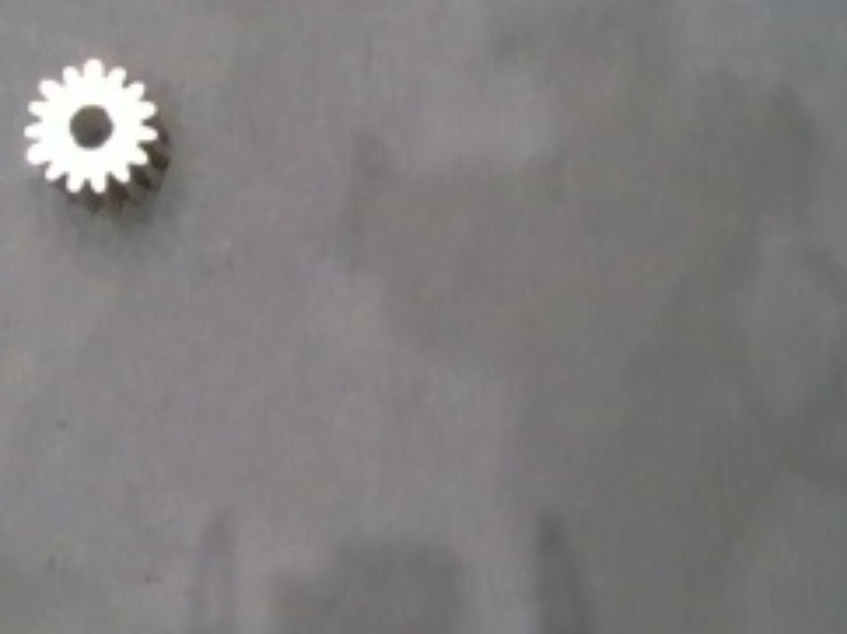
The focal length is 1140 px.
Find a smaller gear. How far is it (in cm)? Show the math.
Pixel: (96, 134)
Edge pixels: (62, 79), (130, 198)
Size in the image = √((130 - 62)² + (198 - 79)²) = 137 px
Physical size ≈ 4.3 cm
Depth = focal length × physical size / size in the image = 1140 × 4.3 / 137 = 35.8 cm
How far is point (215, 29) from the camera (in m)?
0.387
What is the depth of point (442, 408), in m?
0.372
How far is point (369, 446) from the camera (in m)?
0.372
